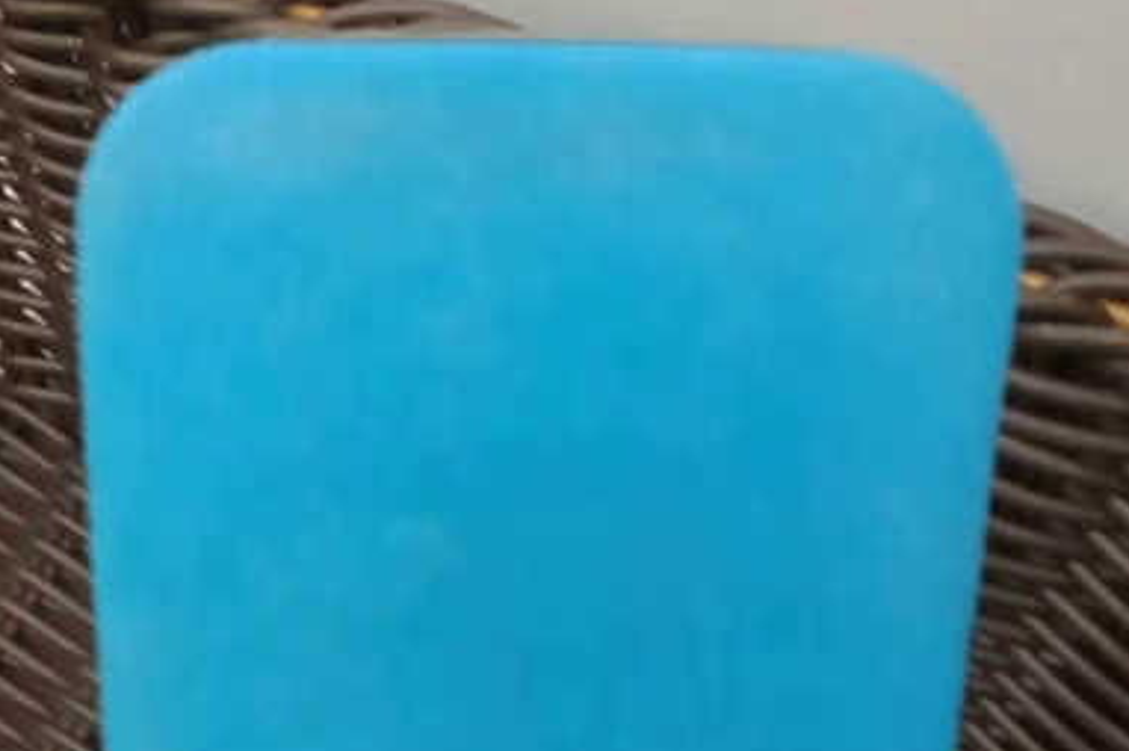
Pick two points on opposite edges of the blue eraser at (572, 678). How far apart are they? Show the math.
Actual size ≈ 4.9 cm
Edges: (101, 678), (962, 678)
Size in pixels = 962 − 101 = 861 px
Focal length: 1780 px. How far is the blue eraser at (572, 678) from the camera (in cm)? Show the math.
Depth = focal length × actual size ÷ size in pixels = 1780 × 4.9 ÷ 861 = 10.1 cm
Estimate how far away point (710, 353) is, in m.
0.095
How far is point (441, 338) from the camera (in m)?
0.095
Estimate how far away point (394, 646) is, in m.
0.100
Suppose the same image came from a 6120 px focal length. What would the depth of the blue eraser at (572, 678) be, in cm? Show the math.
Depth = focal length × actual size ÷ size in pixels = 6120 × 4.9 ÷ 861 = 34.8 cm
